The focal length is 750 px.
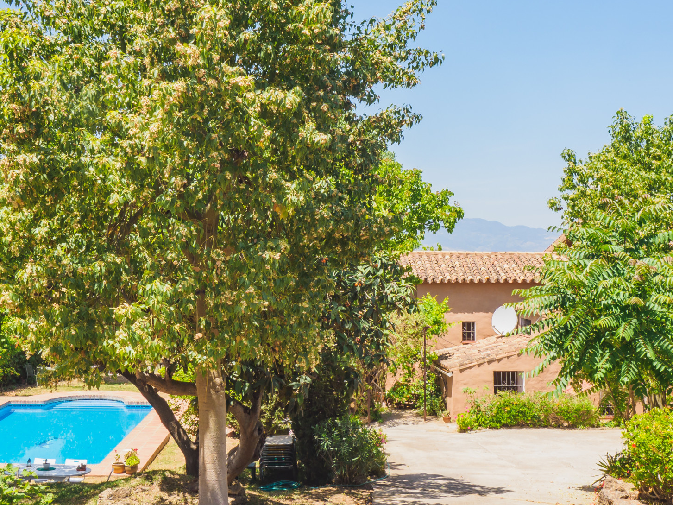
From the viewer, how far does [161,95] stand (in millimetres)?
9571

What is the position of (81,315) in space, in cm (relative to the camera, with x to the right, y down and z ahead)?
(-363, 89, 1054)

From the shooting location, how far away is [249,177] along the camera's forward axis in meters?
10.4

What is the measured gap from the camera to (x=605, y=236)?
13943 millimetres

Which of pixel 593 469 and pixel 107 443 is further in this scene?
pixel 107 443

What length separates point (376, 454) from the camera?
63.3 feet

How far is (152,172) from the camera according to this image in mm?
10047

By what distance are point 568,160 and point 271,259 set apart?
19019 millimetres

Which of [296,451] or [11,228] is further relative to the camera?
[296,451]

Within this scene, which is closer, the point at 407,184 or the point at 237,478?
the point at 237,478

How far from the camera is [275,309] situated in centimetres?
1110

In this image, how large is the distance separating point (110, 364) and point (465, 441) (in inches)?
650

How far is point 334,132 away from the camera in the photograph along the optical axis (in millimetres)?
11400

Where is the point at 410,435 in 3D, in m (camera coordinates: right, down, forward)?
(2.46, 6.16, 26.52)

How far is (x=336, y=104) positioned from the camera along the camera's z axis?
11.4m

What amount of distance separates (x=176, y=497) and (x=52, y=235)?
23.3 ft

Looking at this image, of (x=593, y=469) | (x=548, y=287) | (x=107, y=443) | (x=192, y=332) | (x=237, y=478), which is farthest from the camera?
(x=107, y=443)

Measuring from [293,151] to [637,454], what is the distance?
776cm

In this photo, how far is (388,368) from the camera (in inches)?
795

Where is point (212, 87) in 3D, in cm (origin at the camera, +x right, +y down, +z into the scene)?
(-165, -220, 972)

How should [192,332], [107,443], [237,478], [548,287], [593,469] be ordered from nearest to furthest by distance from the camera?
[192,332], [548,287], [237,478], [593,469], [107,443]

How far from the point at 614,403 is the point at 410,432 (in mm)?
12737

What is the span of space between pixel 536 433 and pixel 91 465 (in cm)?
1463
